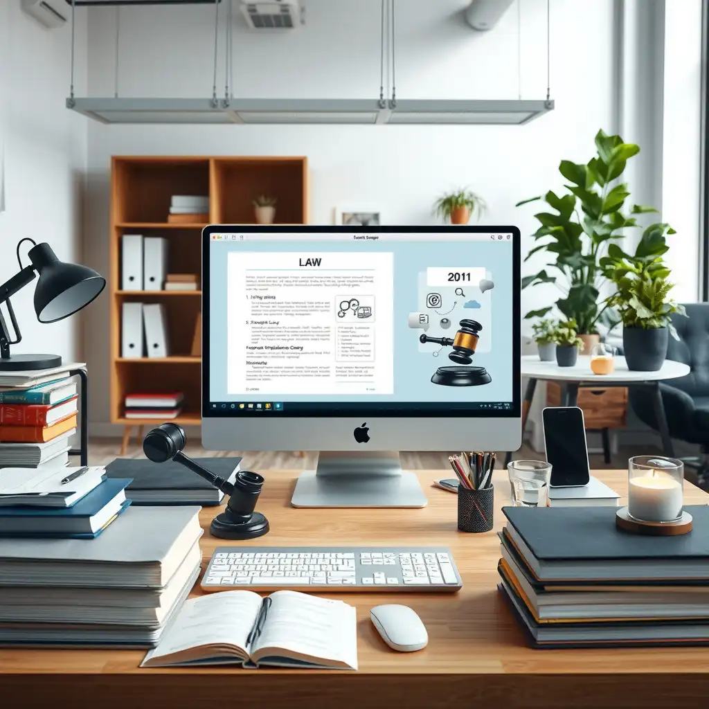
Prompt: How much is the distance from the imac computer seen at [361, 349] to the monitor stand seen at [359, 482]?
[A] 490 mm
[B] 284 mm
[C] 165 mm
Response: B

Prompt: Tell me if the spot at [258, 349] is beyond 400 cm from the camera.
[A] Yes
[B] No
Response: B

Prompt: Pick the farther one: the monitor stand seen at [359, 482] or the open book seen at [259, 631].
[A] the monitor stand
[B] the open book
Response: A

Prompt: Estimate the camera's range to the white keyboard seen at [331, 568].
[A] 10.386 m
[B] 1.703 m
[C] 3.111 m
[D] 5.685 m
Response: B

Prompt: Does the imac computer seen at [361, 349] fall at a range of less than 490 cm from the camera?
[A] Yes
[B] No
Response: A

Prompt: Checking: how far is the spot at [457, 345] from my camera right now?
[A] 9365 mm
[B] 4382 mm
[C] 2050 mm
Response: C

